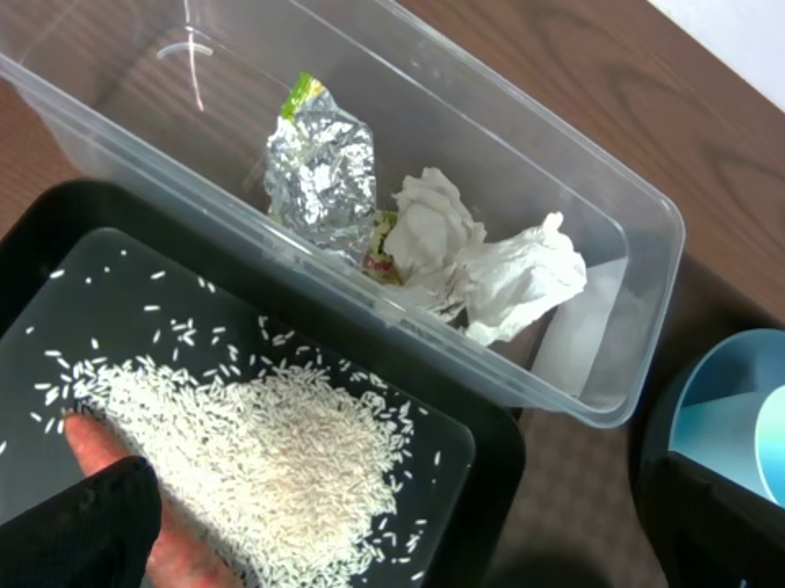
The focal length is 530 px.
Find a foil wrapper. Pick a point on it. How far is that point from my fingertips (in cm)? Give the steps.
Where the fingertips would meet: pixel (390, 483), depth ≈ 9.5 cm
Foil wrapper: pixel (321, 141), depth ≈ 28.5 cm
Forward = object depth - fingertip depth = 28.5 - 9.5 = 19.0 cm
Right of the fingertips ≈ -3.9 cm
Down from the fingertips ≈ -11.6 cm
Distance = √(forward² + right² + down²) = √(19.0² + (-3.9)² + (-11.6)²) = 22.6 cm
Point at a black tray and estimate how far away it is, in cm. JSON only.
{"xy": [92, 229], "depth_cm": 27.1}
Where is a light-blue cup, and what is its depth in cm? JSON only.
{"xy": [772, 438], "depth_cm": 31.4}
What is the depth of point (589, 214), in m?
0.31
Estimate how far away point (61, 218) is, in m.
0.25
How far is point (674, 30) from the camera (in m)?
0.47
